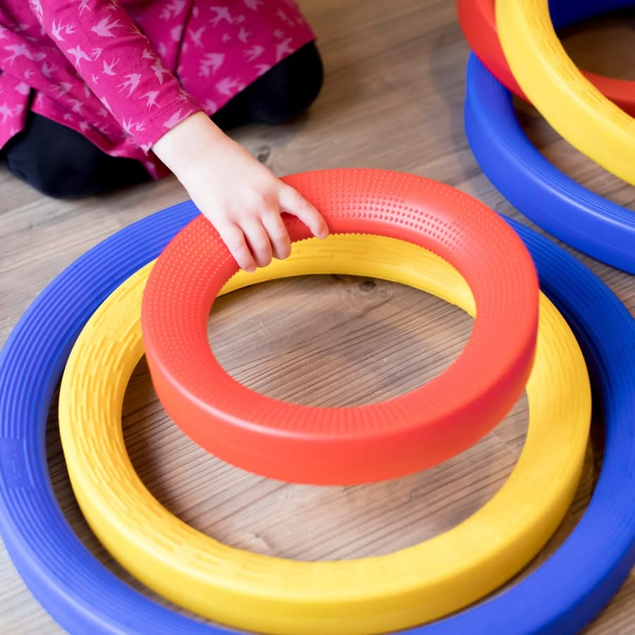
Input: How far apart are point (277, 288) and the stacked ring at (353, 426) in real space, point to point?
1: 51.8cm
2: 29.8cm
3: 17.1cm
Output: 2: 29.8cm
Input: If you measured from the camera, would point (189, 157) or the stacked ring at (353, 426) be closer?
1: the stacked ring at (353, 426)
2: point (189, 157)
Output: 1: the stacked ring at (353, 426)
Input: How far does point (3, 73) lie from the point of view of this shot?
1: 173.3cm
2: 247.6cm
3: 353.8cm
4: 121.3cm
Output: 4: 121.3cm
Input: What's the distance from my viewpoint to point (185, 355)?
1: 91.2cm
2: 185.8cm
3: 44.8cm
4: 378.6cm
Output: 1: 91.2cm
Input: How far apart are point (3, 73) and point (185, 355) in real space, point to point?
1: 5.1cm
2: 10.4cm
3: 43.7cm
4: 21.3cm
Output: 3: 43.7cm
Input: What's the distance to point (277, 288) from the camera position?
1: 113.6cm
2: 323.8cm
3: 546.6cm
4: 191.8cm
Output: 1: 113.6cm
